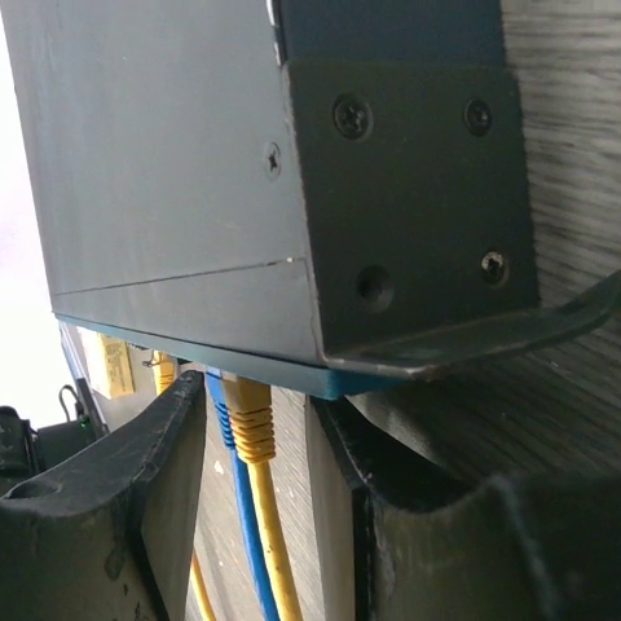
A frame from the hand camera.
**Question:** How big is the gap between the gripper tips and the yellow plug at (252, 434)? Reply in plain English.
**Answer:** The straight-line distance between the gripper tips and the yellow plug at (252, 434) is 0.6 inches.

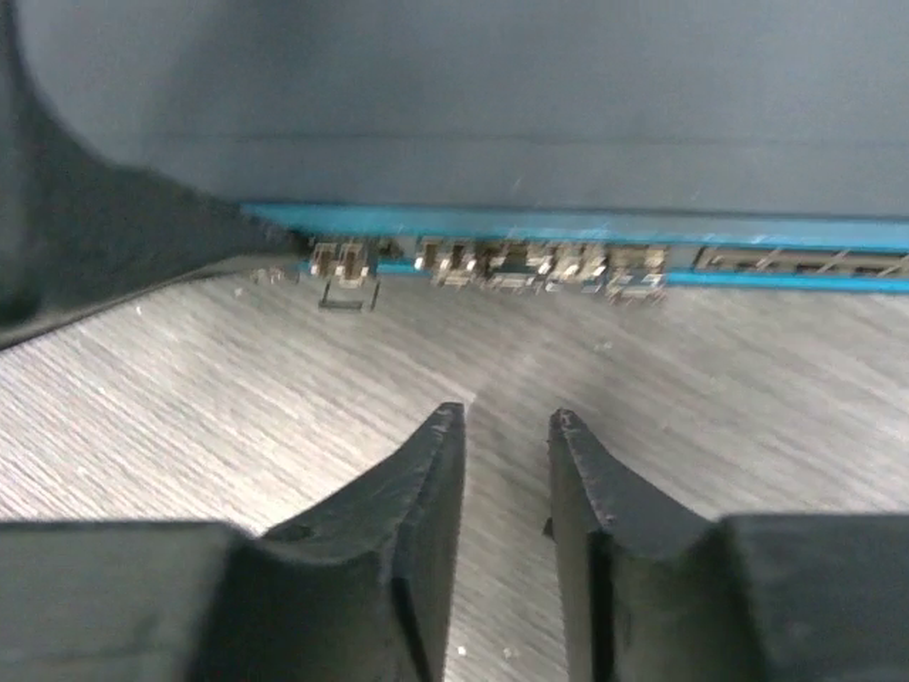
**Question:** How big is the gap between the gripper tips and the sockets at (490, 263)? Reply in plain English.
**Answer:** The straight-line distance between the gripper tips and the sockets at (490, 263) is 1.5 inches.

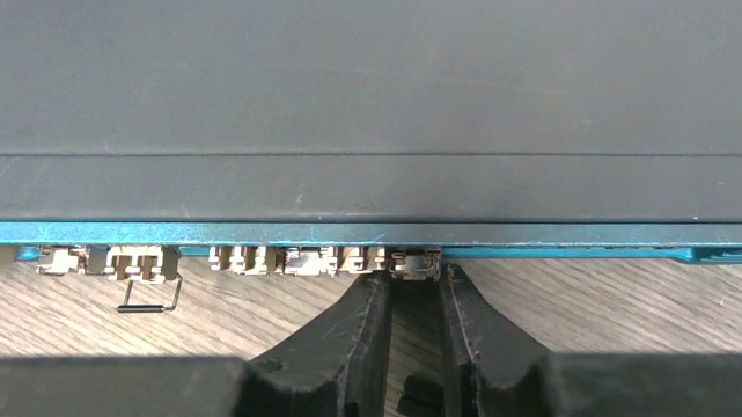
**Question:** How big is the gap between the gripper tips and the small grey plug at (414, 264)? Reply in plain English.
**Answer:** The straight-line distance between the gripper tips and the small grey plug at (414, 264) is 1.2 inches.

